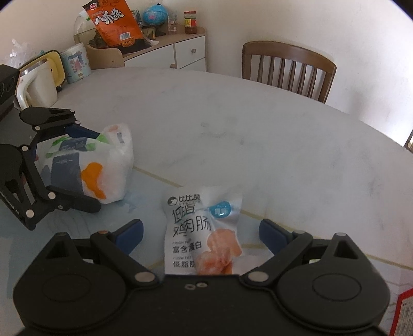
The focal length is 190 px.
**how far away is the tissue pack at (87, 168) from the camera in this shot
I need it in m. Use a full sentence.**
The tissue pack at (87, 168) appears at a camera distance of 0.153 m.

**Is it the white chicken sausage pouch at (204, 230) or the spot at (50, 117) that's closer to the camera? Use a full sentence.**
Between the white chicken sausage pouch at (204, 230) and the spot at (50, 117), the lens is nearest to the white chicken sausage pouch at (204, 230).

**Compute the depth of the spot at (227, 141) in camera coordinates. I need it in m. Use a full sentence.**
The spot at (227, 141) appears at a camera distance of 0.230 m.

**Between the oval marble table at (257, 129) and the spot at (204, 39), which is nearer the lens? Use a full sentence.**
Looking at the spot at (204, 39) and the oval marble table at (257, 129), what sits nearer the lens is the oval marble table at (257, 129).

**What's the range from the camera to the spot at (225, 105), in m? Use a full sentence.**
Measured from the camera, the spot at (225, 105) is 0.289 m away.

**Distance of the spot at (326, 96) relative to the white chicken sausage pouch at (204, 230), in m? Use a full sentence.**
Measured in 3D, the distance from the white chicken sausage pouch at (204, 230) to the spot at (326, 96) is 0.929 m.

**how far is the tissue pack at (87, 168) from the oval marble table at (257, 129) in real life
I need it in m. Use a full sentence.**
Measured point to point, the oval marble table at (257, 129) and the tissue pack at (87, 168) are 0.208 m apart.

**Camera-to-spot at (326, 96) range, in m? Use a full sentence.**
Judging by eye, the spot at (326, 96) is 0.720 m from the camera.

